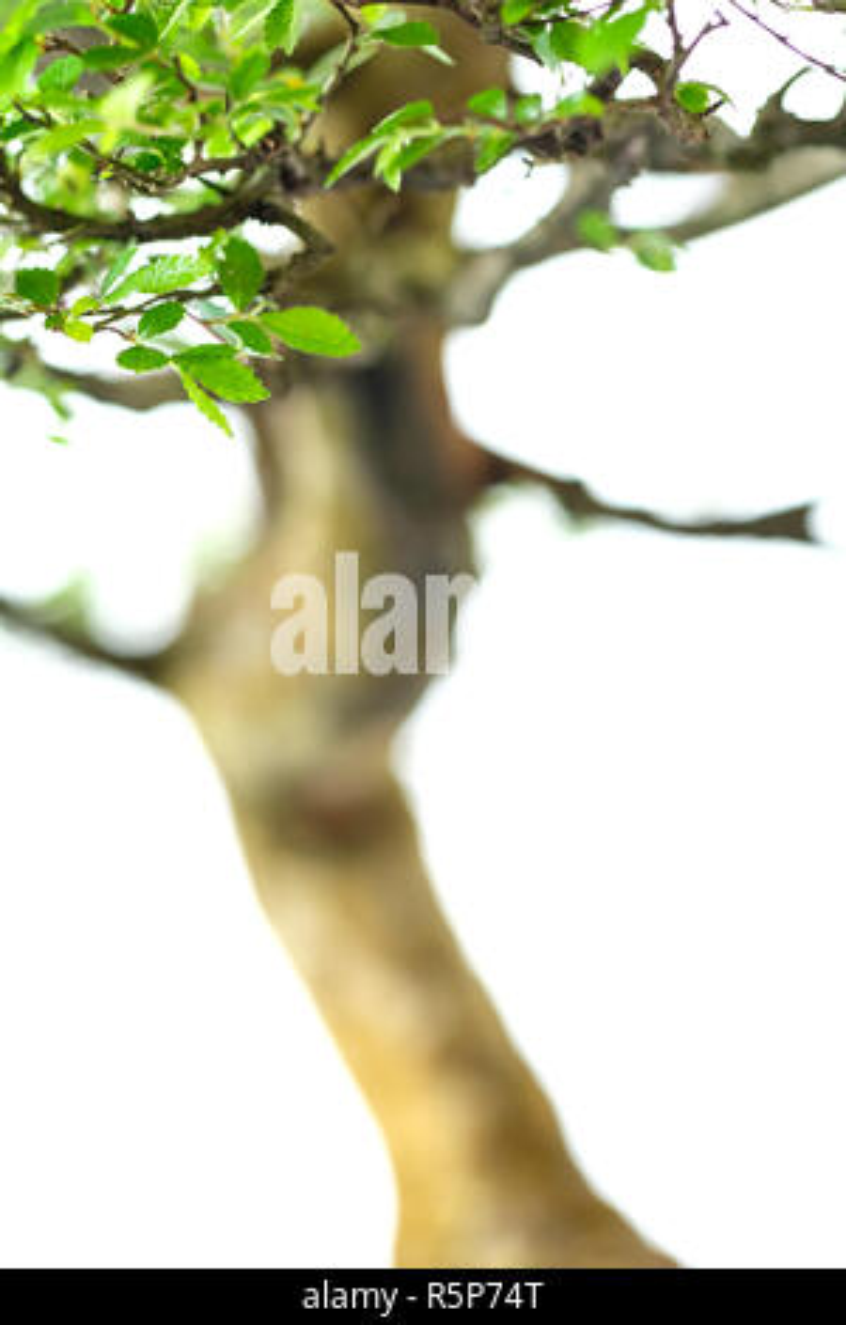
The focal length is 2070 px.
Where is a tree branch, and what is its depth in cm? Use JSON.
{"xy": [661, 522], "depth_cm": 47.2}
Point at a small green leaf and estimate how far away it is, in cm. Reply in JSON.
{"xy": [382, 136], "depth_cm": 30.1}
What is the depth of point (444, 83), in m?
0.470
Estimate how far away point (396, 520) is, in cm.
53.5
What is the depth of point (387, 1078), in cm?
56.3
